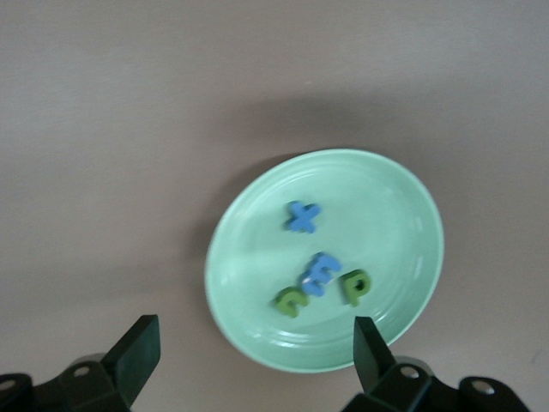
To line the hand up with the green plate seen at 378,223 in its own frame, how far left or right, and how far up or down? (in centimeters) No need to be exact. 10 cm right, 4 cm up.
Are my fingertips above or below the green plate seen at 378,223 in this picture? Below.
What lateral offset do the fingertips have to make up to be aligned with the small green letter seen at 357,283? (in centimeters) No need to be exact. 8 cm right.
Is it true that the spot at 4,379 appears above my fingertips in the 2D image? No.
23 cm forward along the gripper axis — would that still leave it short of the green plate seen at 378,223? No.
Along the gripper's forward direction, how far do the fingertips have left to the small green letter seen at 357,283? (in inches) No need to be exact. Approx. 6 in.
